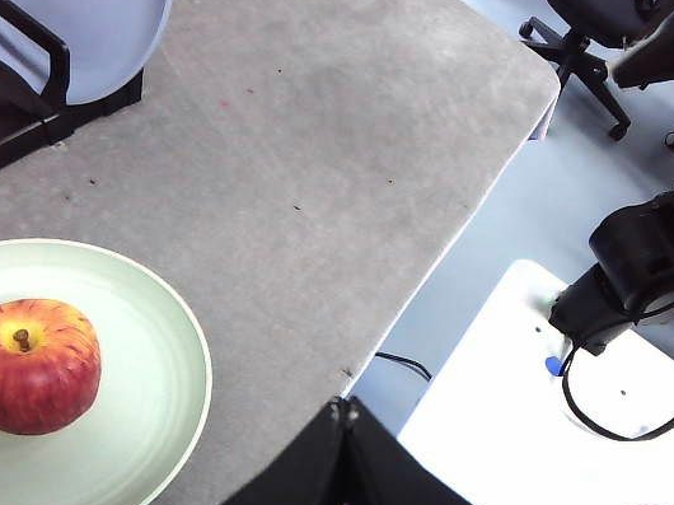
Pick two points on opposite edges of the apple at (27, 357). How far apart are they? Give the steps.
Physical size ≈ 7.2 cm
Opposite edges: (27, 299), (27, 434)
Size in pixels = 434 - 299 = 135 px
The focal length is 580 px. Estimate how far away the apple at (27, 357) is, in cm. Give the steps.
Distance = focal length · physical size / size in pixels = 580 · 7.2 / 135 = 30.9 cm
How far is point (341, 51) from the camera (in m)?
0.650
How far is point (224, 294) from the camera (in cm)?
43.6
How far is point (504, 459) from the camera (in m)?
0.436
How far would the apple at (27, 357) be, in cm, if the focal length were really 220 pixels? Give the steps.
Distance = focal length · physical size / size in pixels = 220 · 7.2 / 135 = 11.7 cm
